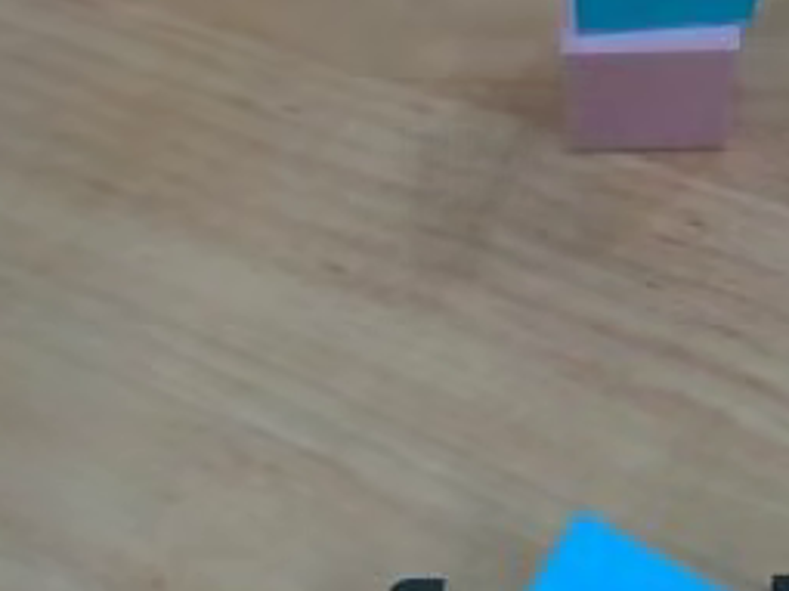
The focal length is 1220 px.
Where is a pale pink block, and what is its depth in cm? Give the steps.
Position in the image: (648, 91)
Endpoints: (563, 86), (730, 89)
Size in the image = sqrt((730 - 563)**2 + (89 - 86)**2) = 167 px
True size ~ 2.9 cm
Depth = focal length * true size / size in the image = 1220 * 2.9 / 167 = 21.2 cm
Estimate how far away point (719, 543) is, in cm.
19.4
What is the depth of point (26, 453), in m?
0.209
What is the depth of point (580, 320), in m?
0.214
